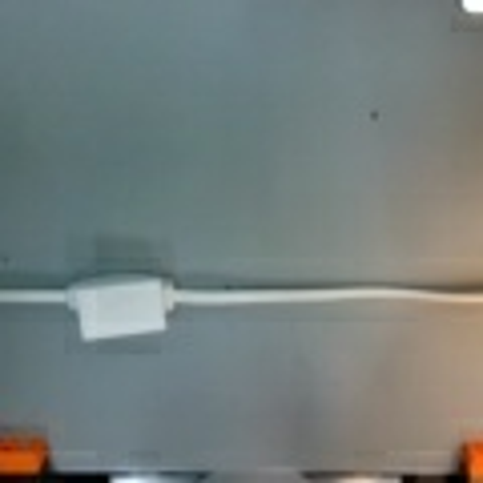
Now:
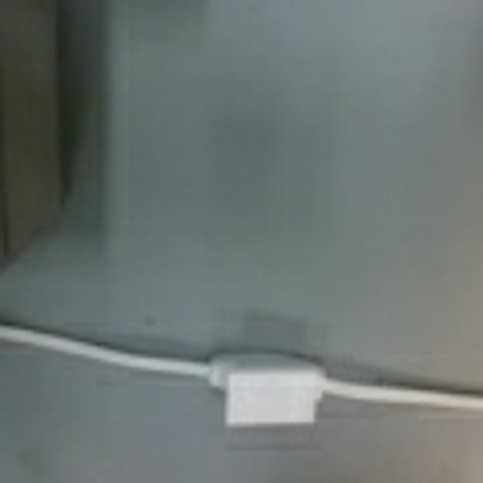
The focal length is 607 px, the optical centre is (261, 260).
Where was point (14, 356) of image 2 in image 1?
out of view
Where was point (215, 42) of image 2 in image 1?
out of view
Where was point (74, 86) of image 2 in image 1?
out of view
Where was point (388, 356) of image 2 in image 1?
[230, 261]
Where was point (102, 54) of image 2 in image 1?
out of view
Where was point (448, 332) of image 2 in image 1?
[279, 230]
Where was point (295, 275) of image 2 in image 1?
[130, 194]
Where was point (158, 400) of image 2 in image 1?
[27, 333]
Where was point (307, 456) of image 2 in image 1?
[177, 368]
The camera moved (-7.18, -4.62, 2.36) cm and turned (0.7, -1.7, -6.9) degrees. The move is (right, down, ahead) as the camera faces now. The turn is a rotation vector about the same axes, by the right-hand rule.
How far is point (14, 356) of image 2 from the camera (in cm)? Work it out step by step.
Match in image 1: out of view, so can't triangulate
Estimated depth ≈ 33.1 cm
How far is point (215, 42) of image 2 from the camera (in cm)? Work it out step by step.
Match in image 1: out of view, so can't triangulate
Estimated depth ≈ 26.8 cm
